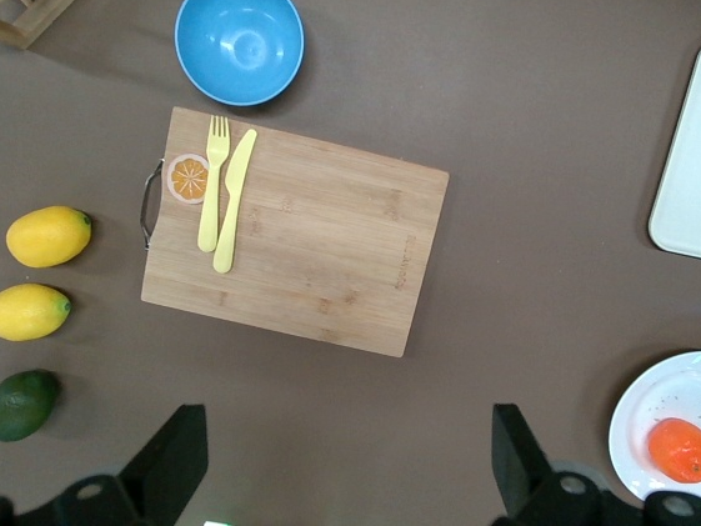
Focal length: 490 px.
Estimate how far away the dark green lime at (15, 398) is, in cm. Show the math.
Actual size ≈ 6.8 cm
Opposite edges: (0, 383), (42, 425)
Size in the image = sqrt((42 - 0)^2 + (425 - 383)^2) = 59 px
Distance from the camera = focal length * actual size / size in the image = 490 * 6.8 / 59 = 56.5 cm
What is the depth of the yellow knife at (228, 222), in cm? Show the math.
Actual size ≈ 16.7 cm
Opposite edges: (219, 271), (245, 133)
Size in the image = sqrt((245 - 219)^2 + (271 - 133)^2) = 140 px
Distance from the camera = focal length * actual size / size in the image = 490 * 16.7 / 140 = 58.5 cm
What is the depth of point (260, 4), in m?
0.53
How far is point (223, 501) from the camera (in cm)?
64.7
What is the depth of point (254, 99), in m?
0.54
